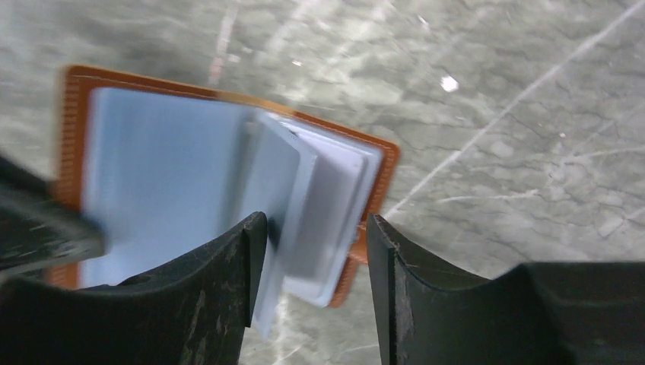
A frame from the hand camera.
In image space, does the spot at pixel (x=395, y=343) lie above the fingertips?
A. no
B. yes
A. no
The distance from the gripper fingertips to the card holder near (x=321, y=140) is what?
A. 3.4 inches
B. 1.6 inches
B. 1.6 inches
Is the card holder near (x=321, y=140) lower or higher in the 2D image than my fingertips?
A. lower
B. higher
B. higher
